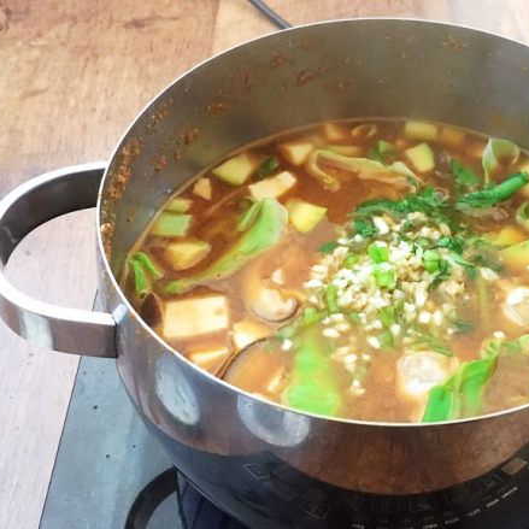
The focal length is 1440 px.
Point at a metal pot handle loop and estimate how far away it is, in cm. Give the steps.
Pixel: (15, 230)
Edge pixels: (34, 180), (56, 348)
Span in pixels = √((56 - 34)² + (348 - 180)²) = 169 px
Physical span ≈ 6.7 cm
Distance from the camera = focal length × physical span / span in pixels = 1440 × 6.7 / 169 = 57.1 cm
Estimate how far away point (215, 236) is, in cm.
72.3
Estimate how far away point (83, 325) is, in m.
0.559
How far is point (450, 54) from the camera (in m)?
0.742
